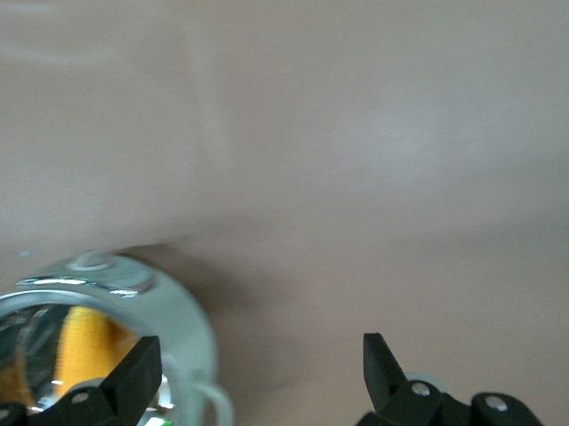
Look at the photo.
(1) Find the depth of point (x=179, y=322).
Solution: Close to 13.6 in.
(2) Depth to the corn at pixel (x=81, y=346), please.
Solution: I'd say 13.4 in.
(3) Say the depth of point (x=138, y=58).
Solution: I'd say 16.0 in.
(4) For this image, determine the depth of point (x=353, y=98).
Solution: Its depth is about 16.1 in.
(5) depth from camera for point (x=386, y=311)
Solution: Approximately 16.9 in.
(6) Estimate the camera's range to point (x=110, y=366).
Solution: Its depth is about 13.9 in.
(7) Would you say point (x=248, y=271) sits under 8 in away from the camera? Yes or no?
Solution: No
